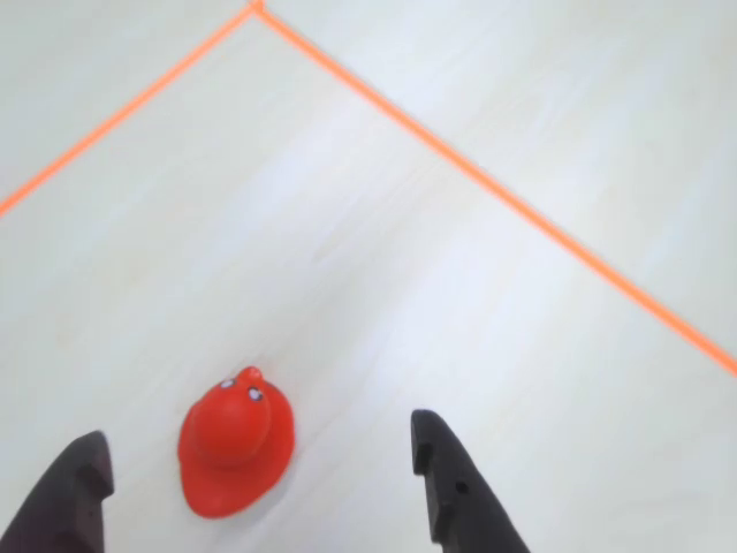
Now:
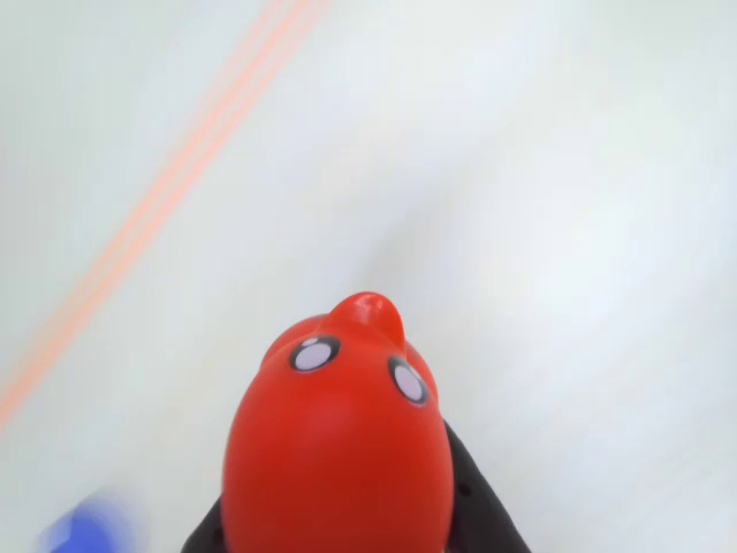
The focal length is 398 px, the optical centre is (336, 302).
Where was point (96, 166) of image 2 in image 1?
out of view
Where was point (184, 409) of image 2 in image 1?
out of view
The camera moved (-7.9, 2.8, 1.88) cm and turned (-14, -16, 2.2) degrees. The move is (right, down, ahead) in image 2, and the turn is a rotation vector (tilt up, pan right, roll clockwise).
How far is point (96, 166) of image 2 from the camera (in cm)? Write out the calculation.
Match in image 1: out of view, so can't triangulate
Depth by eye ≈ 21.1 cm
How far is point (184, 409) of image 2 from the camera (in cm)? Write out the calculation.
Match in image 1: out of view, so can't triangulate
Depth by eye ≈ 20.7 cm
